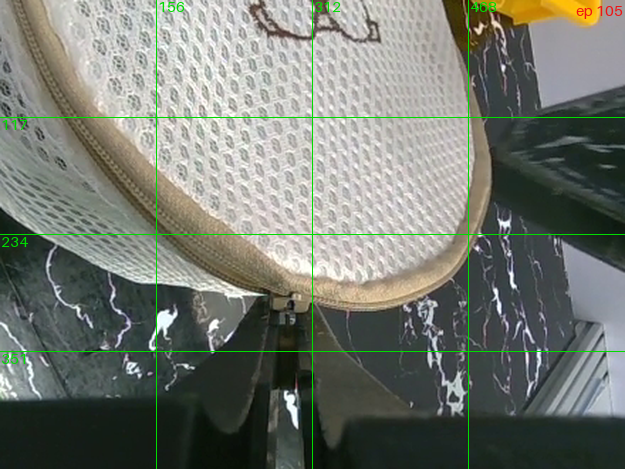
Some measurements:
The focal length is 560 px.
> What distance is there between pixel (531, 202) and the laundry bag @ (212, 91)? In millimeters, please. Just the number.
147
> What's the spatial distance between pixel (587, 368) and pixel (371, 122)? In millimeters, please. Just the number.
650
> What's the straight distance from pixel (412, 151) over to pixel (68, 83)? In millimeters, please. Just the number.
105
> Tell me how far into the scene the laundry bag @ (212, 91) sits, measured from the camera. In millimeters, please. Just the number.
123
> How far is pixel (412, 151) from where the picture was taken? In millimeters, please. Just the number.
173
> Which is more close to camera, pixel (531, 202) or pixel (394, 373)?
pixel (531, 202)
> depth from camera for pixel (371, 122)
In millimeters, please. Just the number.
161
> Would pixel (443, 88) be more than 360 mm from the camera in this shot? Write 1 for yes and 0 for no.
0
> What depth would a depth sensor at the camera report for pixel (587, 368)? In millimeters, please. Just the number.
689
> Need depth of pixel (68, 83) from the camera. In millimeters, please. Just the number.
100
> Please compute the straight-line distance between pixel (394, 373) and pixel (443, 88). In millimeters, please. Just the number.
256
